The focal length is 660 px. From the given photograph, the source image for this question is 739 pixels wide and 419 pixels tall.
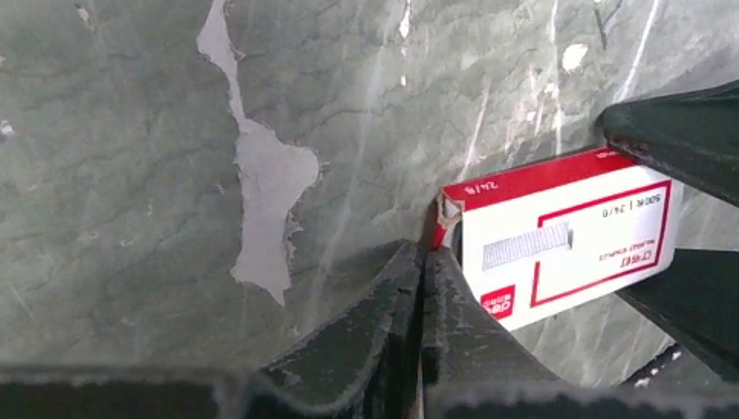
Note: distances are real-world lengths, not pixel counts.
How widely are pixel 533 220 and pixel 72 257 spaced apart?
3.68 inches

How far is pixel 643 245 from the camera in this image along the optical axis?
0.556 ft

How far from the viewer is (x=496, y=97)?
5.80 inches

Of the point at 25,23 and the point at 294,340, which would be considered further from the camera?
the point at 294,340

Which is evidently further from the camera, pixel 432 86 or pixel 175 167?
pixel 432 86

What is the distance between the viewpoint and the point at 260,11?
11.1 cm

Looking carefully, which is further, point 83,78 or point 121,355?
point 121,355

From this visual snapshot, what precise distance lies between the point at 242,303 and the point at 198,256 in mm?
15

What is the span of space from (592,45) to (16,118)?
12.4cm

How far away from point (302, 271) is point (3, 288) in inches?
2.01

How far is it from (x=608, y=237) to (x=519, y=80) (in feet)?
0.156

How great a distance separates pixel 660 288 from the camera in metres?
0.180

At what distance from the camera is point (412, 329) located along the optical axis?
102 millimetres

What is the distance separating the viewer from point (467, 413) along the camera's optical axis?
3.3 centimetres

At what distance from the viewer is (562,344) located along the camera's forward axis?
204mm

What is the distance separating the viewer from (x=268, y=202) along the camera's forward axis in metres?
0.127

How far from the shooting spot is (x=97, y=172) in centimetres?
10.8

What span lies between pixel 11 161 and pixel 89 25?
0.074 feet

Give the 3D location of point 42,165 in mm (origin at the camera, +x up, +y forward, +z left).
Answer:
(7, 104, 48)

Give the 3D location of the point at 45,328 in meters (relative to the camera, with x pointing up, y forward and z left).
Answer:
(-0.019, 0.114, 0.052)

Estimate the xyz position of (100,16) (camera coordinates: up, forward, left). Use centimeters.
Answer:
(2.8, 9.9, 3.8)

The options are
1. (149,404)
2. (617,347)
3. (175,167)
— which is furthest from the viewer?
(617,347)

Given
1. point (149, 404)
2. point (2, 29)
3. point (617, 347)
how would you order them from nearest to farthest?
point (149, 404) < point (2, 29) < point (617, 347)
